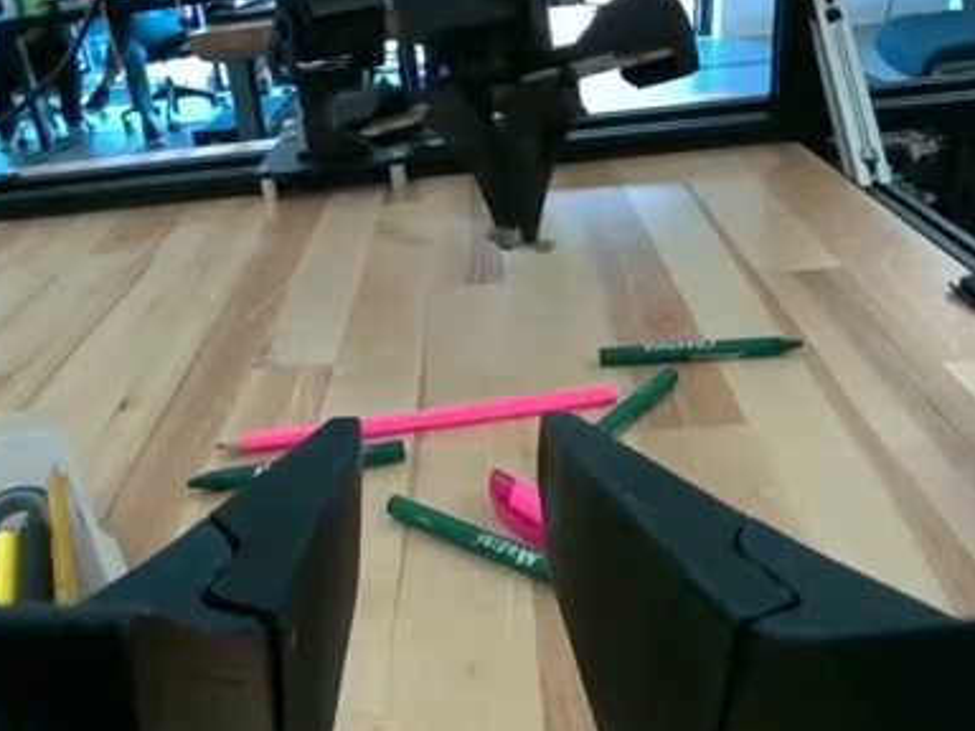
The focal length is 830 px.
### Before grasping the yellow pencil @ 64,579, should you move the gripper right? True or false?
False

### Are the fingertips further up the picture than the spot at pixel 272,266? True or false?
False.

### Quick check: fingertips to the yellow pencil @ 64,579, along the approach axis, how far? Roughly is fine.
13 cm.

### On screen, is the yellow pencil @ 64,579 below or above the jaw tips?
Below.

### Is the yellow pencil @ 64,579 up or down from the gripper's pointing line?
Down.

